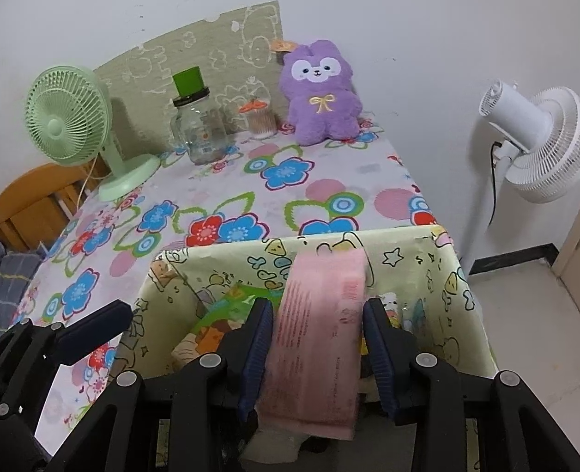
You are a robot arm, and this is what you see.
1. quick check: the yellow cartoon-print fabric bin at <412, 251> or the pink tissue pack at <319, 334> closer to cam?
It looks like the pink tissue pack is nearer.
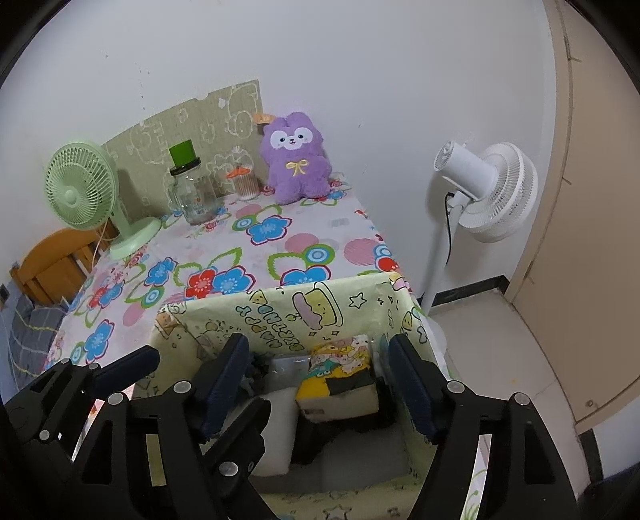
2. quick check: the cartoon-print pack at <340, 370> or the spot at pixel <153, 251> closer to cam?
It looks like the cartoon-print pack at <340, 370> is nearer.
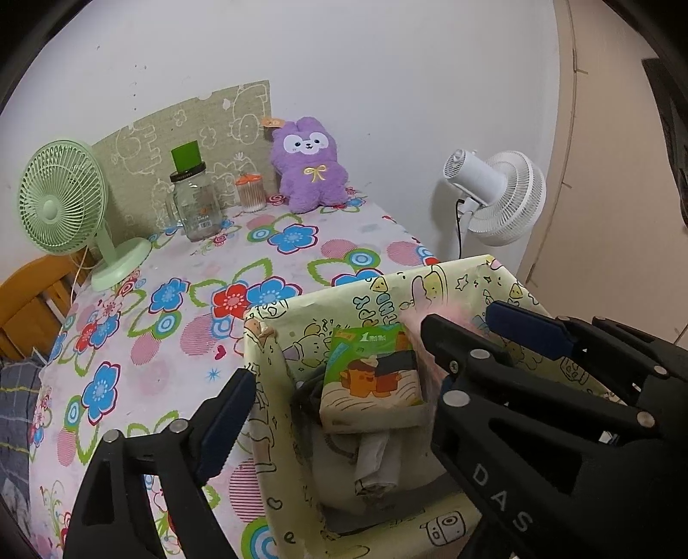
3. quick check: the green tissue pack at <374, 383> or the flowered table at <172, 336> closer to cam?
It looks like the green tissue pack is nearer.
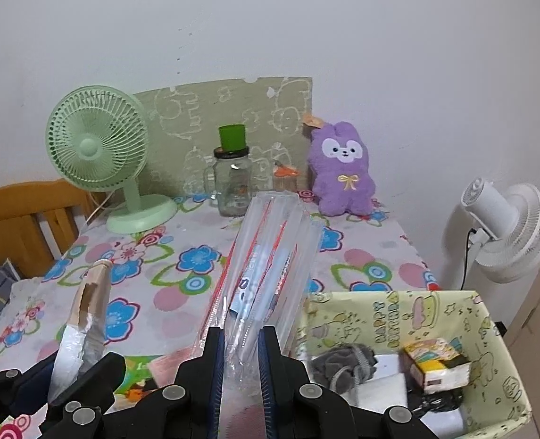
4. quick check: the spot at pixel <207, 195> or the green cap at <232, 137> closer to cam?
It looks like the green cap at <232, 137> is nearer.
